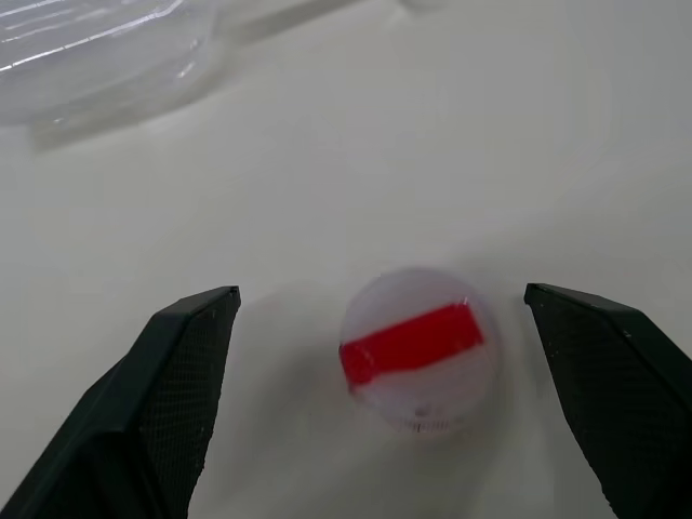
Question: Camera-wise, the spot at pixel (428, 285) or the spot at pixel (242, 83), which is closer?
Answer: The spot at pixel (428, 285), I think.

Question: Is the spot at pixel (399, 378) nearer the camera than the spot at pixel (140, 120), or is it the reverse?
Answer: Closer: the spot at pixel (399, 378)

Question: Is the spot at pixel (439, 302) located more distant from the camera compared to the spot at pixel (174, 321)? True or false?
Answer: True.

